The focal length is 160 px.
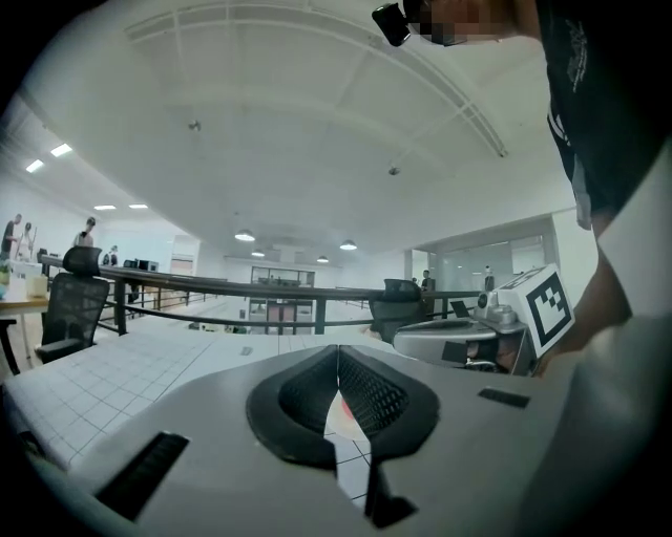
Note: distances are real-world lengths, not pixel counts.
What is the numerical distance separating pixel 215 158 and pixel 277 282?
14.489 feet

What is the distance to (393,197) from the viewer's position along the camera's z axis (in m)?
3.857

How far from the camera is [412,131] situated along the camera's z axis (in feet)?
6.812

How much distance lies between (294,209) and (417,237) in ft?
11.703

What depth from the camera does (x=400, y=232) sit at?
4.426 meters

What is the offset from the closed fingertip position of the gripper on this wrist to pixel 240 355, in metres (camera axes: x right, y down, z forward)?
(-0.379, 0.287, 0.400)

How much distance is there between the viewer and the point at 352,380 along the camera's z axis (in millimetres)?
86

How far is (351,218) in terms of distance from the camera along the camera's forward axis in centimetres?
489.1

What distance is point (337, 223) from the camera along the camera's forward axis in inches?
205.20

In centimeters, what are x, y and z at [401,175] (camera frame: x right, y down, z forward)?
(143.3, -204.9, 310.6)

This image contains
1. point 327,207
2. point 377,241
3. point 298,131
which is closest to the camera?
point 298,131

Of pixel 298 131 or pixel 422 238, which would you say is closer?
pixel 298 131

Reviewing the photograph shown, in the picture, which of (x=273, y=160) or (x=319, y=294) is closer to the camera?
(x=319, y=294)

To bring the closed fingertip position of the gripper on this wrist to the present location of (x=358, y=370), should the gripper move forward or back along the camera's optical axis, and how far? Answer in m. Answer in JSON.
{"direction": "back", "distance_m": 0.027}

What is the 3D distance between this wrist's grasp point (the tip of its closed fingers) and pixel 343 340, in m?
0.778

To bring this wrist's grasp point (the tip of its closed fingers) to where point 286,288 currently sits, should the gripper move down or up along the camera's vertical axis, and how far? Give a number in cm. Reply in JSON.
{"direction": "down", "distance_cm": 8.1}

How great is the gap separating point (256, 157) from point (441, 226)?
437.0 centimetres

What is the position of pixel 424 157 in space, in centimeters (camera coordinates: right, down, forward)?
(174.3, -219.0, 255.4)

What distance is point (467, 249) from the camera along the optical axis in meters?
4.208

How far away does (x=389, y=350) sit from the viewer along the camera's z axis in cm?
66.0

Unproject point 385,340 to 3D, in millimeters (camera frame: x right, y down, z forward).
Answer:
(308, 466, 929)

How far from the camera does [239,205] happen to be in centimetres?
400.5

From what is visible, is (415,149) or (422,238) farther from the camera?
(422,238)

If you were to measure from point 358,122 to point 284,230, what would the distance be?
167.34 inches

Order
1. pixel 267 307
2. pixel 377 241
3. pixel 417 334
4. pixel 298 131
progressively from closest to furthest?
pixel 417 334 < pixel 298 131 < pixel 377 241 < pixel 267 307

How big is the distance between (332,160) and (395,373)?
11.767 feet

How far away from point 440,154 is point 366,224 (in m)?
3.141
